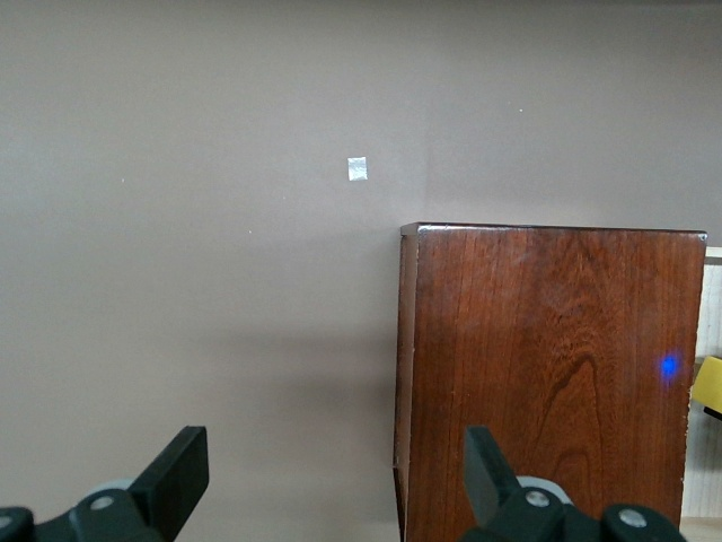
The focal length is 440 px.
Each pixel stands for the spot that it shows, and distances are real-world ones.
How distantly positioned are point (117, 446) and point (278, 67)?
564 mm

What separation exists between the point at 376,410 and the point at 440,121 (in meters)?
0.400

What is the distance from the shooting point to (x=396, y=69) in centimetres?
56.7

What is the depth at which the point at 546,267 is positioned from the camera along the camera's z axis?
0.382 metres

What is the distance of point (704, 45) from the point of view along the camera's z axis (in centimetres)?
56.7

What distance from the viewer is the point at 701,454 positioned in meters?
0.560

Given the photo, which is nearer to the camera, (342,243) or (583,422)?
(583,422)

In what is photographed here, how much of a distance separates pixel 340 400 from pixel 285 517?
190 millimetres

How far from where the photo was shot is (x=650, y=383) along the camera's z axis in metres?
0.393

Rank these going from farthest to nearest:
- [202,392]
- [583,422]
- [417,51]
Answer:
[202,392]
[417,51]
[583,422]

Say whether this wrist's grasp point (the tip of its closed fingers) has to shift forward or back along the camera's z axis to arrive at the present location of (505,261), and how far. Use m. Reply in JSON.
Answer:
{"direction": "forward", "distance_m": 0.217}

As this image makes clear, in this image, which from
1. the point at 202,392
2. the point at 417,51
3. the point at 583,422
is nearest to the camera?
the point at 583,422

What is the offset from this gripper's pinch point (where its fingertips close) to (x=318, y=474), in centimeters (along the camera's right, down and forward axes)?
(-5.4, 21.8, 45.0)

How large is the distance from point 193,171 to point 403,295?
321 millimetres

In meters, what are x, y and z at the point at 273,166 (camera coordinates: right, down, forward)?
(-0.120, -0.145, 0.577)

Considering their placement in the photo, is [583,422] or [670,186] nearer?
[583,422]

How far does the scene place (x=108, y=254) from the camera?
586mm

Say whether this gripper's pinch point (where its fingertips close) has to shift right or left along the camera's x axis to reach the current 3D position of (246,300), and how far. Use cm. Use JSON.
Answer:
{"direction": "left", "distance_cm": 15.0}

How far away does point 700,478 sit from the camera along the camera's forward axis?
1.856 feet

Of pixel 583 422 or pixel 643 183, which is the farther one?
pixel 643 183

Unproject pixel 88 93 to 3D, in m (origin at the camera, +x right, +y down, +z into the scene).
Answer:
(-0.361, -0.239, 0.567)

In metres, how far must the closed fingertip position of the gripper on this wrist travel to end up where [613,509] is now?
0.094

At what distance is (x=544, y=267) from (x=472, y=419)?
150mm

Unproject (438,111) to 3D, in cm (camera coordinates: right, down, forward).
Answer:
(9.7, -21.6, 57.3)

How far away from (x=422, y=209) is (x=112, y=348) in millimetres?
465

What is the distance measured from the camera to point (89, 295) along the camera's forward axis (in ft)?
1.940

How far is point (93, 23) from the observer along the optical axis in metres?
0.559
